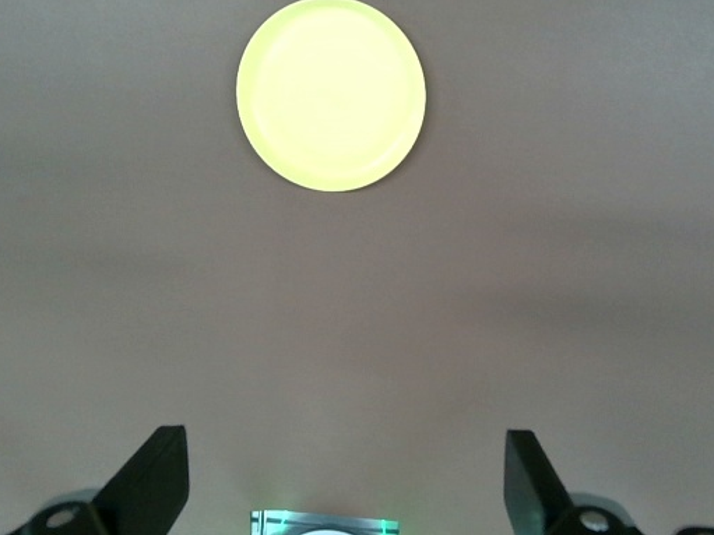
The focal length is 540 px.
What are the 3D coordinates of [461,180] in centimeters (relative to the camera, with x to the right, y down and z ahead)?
(11.0, -9.1, 56.0)

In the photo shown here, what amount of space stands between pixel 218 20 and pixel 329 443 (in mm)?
494

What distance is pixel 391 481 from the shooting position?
69.3cm

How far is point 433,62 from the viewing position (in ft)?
1.72

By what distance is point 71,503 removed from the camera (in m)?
0.12

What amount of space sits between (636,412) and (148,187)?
62.0 cm

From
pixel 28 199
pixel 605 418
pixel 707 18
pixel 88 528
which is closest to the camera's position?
pixel 88 528

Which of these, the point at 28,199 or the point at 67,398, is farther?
the point at 67,398

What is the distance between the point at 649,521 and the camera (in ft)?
2.27

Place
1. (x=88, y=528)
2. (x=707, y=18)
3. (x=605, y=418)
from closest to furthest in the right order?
(x=88, y=528) → (x=707, y=18) → (x=605, y=418)

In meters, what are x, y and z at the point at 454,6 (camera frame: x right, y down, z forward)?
(0.094, -0.252, 0.504)

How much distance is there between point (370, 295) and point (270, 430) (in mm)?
219

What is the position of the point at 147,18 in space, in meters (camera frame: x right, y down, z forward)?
(-0.204, -0.242, 0.526)

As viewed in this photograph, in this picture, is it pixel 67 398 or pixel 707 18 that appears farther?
pixel 67 398

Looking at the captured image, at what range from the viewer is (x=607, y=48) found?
507 mm

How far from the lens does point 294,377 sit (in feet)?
2.13

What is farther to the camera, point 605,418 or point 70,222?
point 605,418

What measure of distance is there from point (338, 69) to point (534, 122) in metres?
0.20

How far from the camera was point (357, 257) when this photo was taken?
1.953 ft

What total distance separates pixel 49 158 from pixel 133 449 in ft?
1.20

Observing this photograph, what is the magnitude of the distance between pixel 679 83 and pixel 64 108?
623 millimetres

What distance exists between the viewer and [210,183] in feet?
1.90

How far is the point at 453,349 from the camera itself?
24.65 inches
